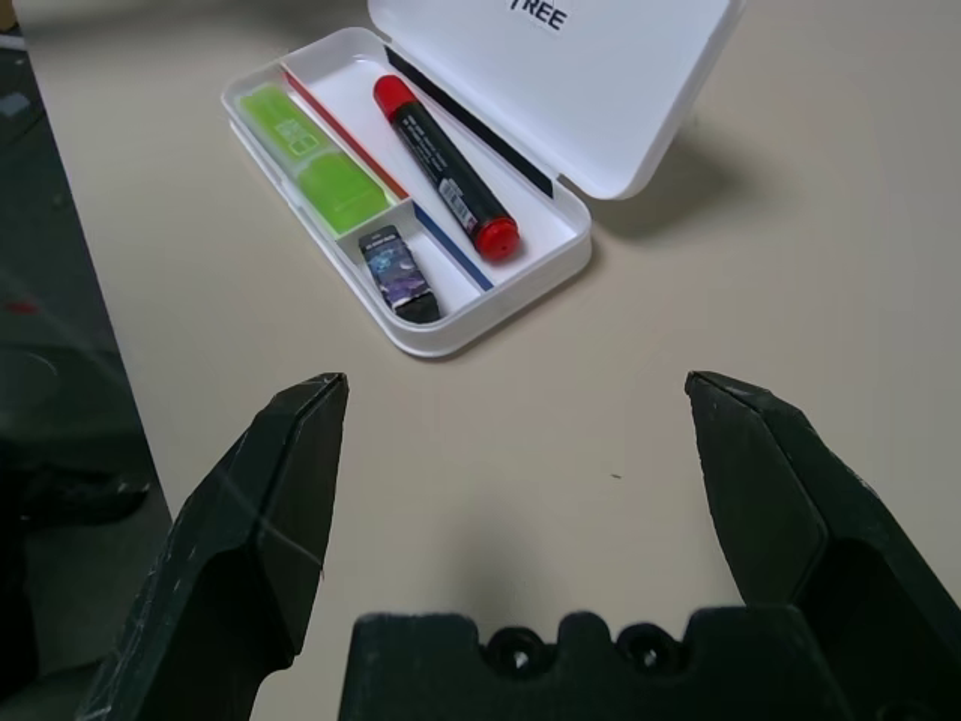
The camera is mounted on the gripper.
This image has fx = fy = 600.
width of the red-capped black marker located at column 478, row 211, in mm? about 16 mm
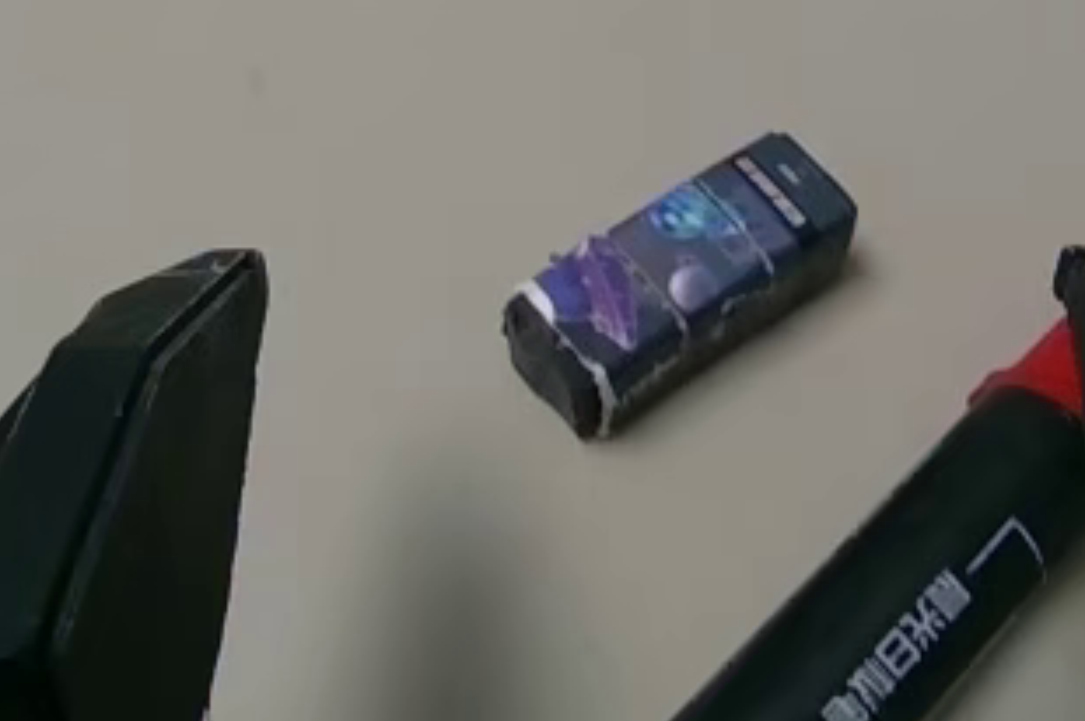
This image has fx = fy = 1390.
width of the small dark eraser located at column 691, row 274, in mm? about 20 mm
